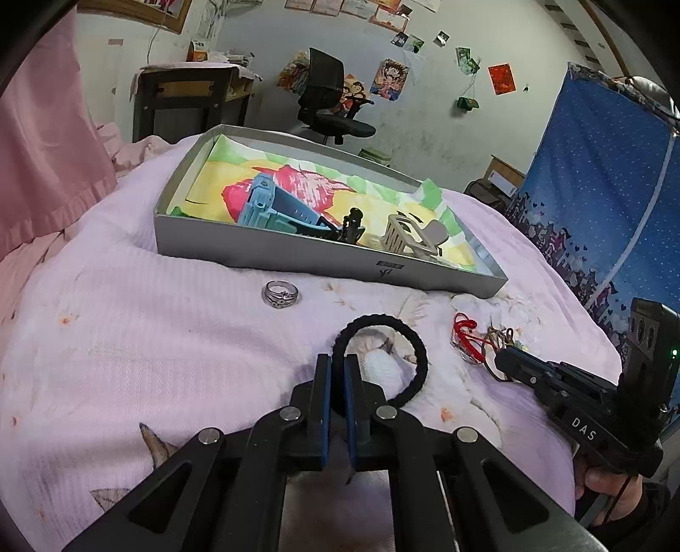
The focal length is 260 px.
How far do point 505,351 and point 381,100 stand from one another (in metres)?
2.278

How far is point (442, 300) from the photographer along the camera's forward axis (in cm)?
22.4

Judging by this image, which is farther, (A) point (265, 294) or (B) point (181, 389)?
(A) point (265, 294)

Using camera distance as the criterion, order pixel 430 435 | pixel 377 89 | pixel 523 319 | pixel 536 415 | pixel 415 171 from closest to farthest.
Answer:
1. pixel 430 435
2. pixel 536 415
3. pixel 523 319
4. pixel 377 89
5. pixel 415 171

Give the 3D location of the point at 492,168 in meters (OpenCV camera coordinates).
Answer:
(1.120, -0.914, 1.460)

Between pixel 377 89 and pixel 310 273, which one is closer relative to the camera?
pixel 310 273

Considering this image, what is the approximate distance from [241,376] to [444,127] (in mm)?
2652

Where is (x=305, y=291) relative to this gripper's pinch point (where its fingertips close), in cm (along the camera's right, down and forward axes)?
(-1.8, -3.7, 3.1)

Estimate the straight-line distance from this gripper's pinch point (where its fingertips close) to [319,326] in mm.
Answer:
22

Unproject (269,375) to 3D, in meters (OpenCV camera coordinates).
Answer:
(-0.027, 0.032, 0.099)

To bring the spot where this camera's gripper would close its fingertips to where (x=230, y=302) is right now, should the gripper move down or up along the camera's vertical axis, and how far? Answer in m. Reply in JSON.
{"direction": "up", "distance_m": 0.032}

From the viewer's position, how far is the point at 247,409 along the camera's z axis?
8.0cm

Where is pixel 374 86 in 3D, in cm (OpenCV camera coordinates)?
(31.5, -170.8, 160.5)

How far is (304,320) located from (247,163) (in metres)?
0.242

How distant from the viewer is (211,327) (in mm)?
112

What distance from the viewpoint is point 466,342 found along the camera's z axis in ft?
0.636

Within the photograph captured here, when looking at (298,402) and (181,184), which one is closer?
(298,402)

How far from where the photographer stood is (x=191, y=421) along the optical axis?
69 millimetres

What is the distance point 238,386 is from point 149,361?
40 millimetres

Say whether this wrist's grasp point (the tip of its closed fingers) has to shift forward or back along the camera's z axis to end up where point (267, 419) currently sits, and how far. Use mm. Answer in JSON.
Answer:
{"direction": "back", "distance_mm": 56}

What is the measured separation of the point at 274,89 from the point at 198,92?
3.943ft

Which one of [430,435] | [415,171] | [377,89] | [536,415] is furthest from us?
[415,171]

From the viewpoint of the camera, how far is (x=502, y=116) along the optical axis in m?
1.810

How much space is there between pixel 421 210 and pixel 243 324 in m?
0.352

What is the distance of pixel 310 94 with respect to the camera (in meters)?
1.310

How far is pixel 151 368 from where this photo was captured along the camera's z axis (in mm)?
81

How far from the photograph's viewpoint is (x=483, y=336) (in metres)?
0.210
